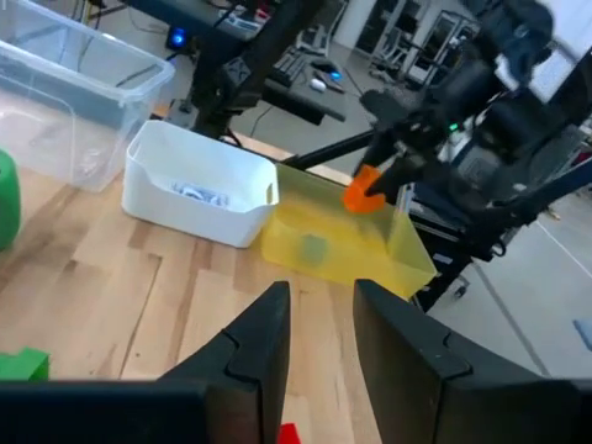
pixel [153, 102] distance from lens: 55.9 centimeters
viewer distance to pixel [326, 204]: 72.7 centimeters
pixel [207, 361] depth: 6.3 centimeters
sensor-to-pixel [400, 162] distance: 49.3 centimeters
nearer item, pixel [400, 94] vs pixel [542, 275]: pixel [400, 94]
